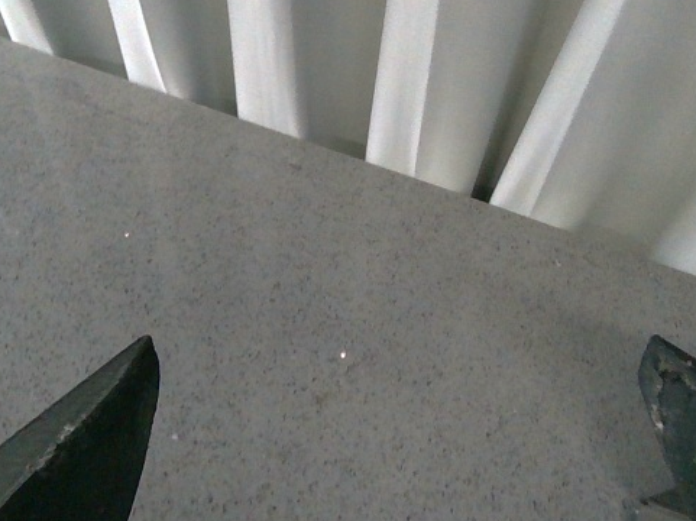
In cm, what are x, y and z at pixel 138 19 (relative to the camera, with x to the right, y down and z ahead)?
(-20.3, -23.3, 54.4)

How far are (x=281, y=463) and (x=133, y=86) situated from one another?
461mm

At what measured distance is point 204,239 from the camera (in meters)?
0.484

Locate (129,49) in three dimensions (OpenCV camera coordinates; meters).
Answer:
(-0.231, -0.223, 0.595)

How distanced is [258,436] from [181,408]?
0.178 ft

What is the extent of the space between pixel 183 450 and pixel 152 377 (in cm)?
29.0

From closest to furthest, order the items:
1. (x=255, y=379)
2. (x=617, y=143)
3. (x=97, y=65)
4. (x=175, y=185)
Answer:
(x=255, y=379)
(x=617, y=143)
(x=175, y=185)
(x=97, y=65)

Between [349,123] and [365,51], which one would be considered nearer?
[365,51]

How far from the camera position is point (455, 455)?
37.6 cm

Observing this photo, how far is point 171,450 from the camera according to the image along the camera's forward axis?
1.177 ft

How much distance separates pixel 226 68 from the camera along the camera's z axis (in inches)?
23.27

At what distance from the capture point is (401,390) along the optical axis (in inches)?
15.89

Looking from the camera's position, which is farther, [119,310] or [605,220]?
[605,220]

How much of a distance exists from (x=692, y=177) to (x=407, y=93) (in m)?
0.245

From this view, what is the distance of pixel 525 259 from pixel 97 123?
43.9 centimetres

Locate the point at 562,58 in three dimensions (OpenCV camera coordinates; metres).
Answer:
(0.156, -0.147, 0.416)

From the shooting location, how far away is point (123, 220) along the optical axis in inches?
19.28

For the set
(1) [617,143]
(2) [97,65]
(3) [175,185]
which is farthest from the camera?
(2) [97,65]

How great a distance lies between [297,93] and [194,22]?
0.132 m

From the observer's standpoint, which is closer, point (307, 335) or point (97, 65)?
point (307, 335)

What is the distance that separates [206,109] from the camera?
611 millimetres

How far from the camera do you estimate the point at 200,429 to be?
14.60 inches

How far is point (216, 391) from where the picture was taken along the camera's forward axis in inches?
15.31
